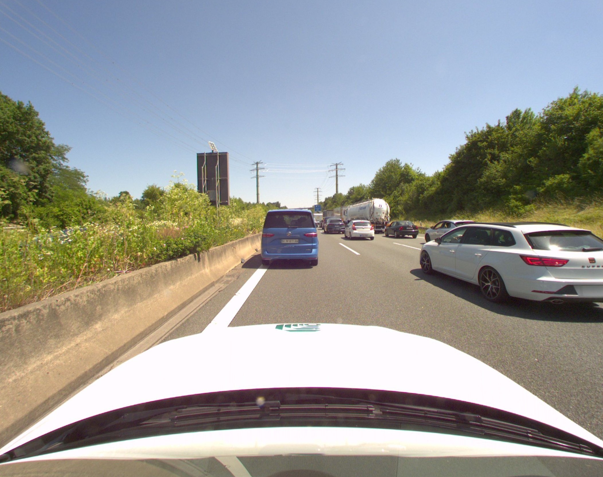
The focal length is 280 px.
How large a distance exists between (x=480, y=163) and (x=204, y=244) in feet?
118

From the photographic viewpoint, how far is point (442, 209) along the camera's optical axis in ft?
125

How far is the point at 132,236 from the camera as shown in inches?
175

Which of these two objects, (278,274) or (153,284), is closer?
(153,284)

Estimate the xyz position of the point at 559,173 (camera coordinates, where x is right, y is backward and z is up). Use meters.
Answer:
(22.57, -24.65, 5.70)

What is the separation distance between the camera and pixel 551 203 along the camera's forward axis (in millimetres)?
23084

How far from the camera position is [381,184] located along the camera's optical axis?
68372 mm

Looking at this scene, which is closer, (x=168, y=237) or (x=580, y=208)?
(x=168, y=237)

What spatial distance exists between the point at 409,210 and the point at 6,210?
2182 inches

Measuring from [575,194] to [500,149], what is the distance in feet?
43.5

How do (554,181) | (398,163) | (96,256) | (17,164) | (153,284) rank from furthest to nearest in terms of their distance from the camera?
(398,163) → (17,164) → (554,181) → (153,284) → (96,256)

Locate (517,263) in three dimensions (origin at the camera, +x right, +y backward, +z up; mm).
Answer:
(3502, -4659, -387)

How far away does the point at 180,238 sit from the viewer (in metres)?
5.61

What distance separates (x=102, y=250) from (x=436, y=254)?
23.4 feet

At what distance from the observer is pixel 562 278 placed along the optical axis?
426 centimetres

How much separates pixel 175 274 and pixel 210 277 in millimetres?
1504

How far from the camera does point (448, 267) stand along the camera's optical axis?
6643 millimetres

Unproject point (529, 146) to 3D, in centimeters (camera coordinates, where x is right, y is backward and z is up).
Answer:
(2339, -2868, 939)

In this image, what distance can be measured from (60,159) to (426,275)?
72.1m

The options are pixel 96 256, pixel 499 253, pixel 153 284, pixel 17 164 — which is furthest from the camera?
pixel 17 164

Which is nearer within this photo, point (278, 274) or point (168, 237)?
point (168, 237)

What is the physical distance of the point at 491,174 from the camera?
3028 cm

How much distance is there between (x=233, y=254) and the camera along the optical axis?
31.2 feet
